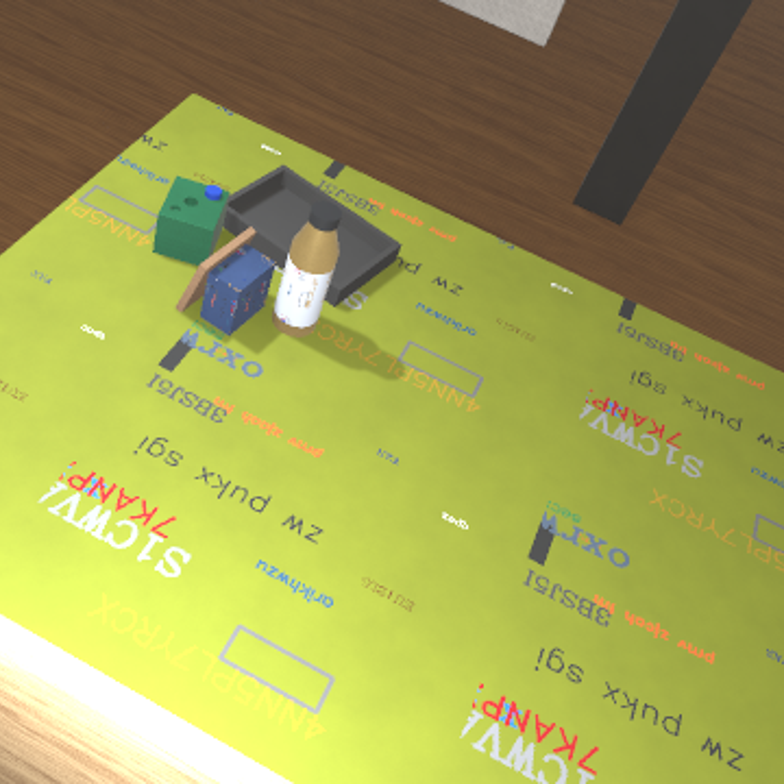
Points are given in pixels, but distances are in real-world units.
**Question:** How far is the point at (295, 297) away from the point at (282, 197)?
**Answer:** 9.1 inches

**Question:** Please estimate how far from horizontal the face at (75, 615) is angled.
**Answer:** 0 degrees

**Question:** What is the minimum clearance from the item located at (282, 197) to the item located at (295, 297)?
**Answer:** 1.1 inches

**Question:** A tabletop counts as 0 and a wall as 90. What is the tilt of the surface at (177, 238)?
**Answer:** 90 degrees

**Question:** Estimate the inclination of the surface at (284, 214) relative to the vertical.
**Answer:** 90 degrees

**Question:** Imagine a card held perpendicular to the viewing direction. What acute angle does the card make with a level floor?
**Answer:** 45 degrees

